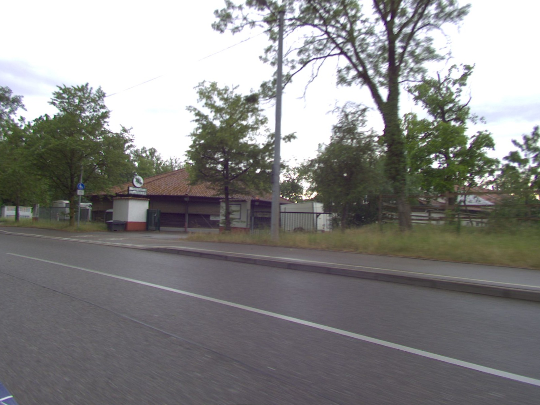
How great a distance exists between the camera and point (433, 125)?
35.1 m

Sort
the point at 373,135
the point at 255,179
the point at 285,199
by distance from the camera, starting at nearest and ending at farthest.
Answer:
1. the point at 373,135
2. the point at 255,179
3. the point at 285,199

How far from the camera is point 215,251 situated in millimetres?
9557

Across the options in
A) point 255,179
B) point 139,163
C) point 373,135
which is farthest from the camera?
point 139,163

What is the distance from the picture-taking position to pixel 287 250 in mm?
10213

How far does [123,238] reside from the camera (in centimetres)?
1560

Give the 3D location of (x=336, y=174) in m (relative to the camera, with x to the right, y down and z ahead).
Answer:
(2.83, -1.17, 14.59)

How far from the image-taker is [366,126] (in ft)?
57.0

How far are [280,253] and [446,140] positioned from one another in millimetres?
24817

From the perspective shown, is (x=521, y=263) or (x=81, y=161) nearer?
(x=521, y=263)

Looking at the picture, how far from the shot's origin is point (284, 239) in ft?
40.8

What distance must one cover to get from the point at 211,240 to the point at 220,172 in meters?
3.34

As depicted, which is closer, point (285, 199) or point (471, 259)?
point (471, 259)

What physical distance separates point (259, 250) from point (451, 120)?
29.4 metres

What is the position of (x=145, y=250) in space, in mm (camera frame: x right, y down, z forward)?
(-4154, 1547, 10924)

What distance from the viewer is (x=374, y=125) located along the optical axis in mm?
14517

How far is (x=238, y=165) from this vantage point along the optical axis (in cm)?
1453

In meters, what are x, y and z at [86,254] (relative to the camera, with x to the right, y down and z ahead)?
(-5.56, 1.53, 9.83)

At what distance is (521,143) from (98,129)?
80.8ft

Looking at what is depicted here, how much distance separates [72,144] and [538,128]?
26.3 metres

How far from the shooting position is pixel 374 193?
47.6ft

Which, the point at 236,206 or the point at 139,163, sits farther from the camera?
the point at 139,163

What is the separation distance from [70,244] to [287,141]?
9962mm
